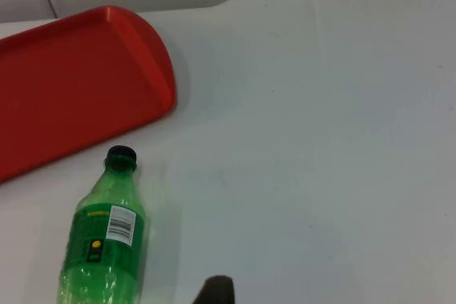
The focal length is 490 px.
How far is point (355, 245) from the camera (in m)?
0.447
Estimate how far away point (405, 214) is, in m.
0.463
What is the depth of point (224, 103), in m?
0.581
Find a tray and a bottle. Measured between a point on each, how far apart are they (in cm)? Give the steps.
Tray: pixel (86, 77), depth ≈ 62.7 cm
Bottle: pixel (97, 297), depth ≈ 37.8 cm
Difference in the image plane ≈ 23.8 cm
Depth difference = 62.7 - 37.8 = 24.9 cm
Total distance = sqrt(difference in the image plane^2 + depth difference^2) = sqrt(23.8^2 + 24.9^2) = 34.4 cm
